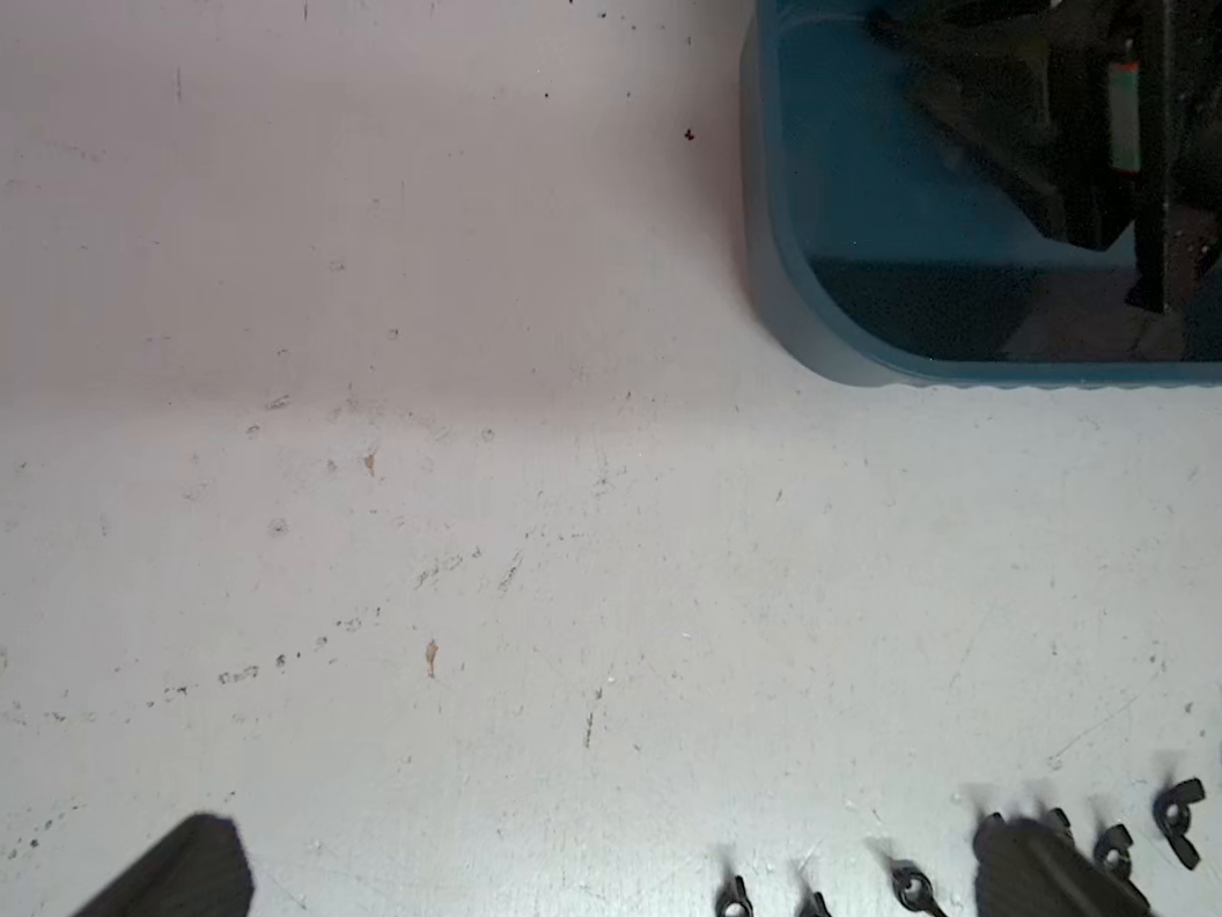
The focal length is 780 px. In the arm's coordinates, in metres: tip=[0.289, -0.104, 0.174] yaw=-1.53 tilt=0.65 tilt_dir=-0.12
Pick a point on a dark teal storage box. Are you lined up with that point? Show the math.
Dark teal storage box: pixel (910, 283)
Spot straight below the gripper: (551, 677)
Gap right in the image ~ 0.128 m
Gap up in the image ~ 0.128 m
Image right, in the arm's axes = (cos(yaw), sin(yaw)) = (cos(-1.53), sin(-1.53)) = (0.041, -0.999)
Image up, in the arm's axes = (-sin(yaw), cos(yaw)) = (0.999, 0.041)
Move = gap right * image right + gap up * image up = 0.128 * (0.041, -0.999) + 0.128 * (0.999, 0.041) = (0.133, -0.123) m
New position = tip + move = (0.289, -0.104) + (0.133, -0.123) = (0.422, -0.227) m
Length of the move = sqrt(0.133**2 + (-0.123)**2) = 0.181 m
Lined up (within 0.02 m)? 0.181 >= 0.02, so no
